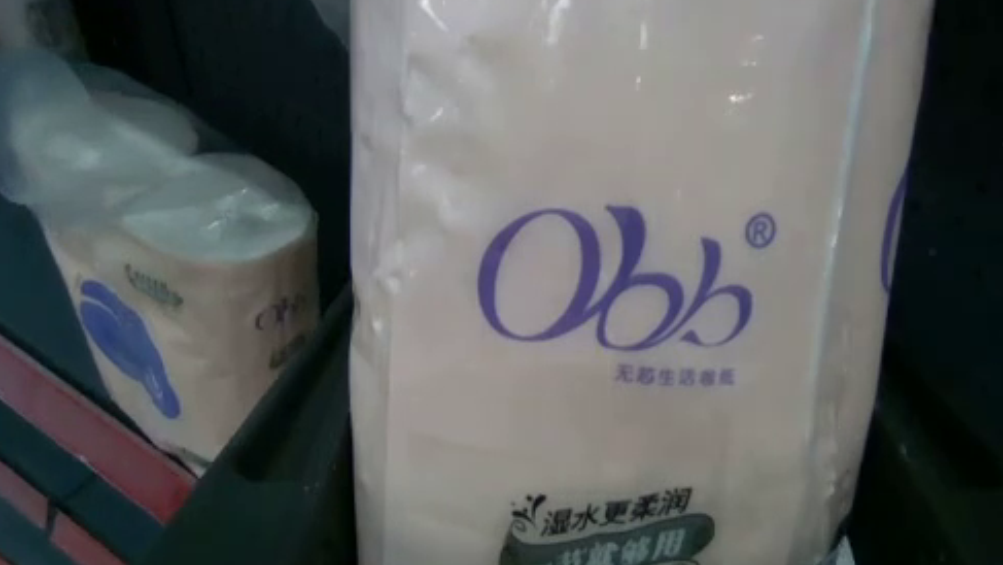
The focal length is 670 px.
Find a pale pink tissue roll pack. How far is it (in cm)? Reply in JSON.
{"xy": [635, 91], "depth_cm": 6.5}
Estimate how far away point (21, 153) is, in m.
0.290
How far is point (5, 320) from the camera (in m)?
0.463
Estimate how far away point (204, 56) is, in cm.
65.2
